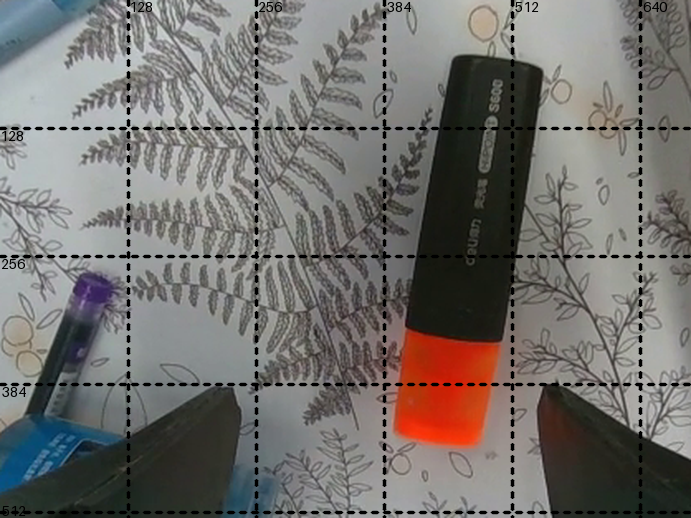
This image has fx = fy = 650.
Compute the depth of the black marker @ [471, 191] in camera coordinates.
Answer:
~16.9 cm.
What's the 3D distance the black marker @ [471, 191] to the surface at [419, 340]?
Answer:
~4.2 cm.
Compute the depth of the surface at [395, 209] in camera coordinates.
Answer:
~18.5 cm.
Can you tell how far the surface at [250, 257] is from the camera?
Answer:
~19.0 cm.
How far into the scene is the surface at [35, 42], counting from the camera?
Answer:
~18.3 cm.
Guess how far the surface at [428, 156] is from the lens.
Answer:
~18.1 cm.
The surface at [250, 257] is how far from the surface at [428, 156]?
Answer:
~5.8 cm.
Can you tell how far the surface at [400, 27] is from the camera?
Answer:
~17.6 cm.
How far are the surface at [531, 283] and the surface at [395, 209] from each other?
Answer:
~4.5 cm.
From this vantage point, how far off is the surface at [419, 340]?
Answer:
~17.6 cm.
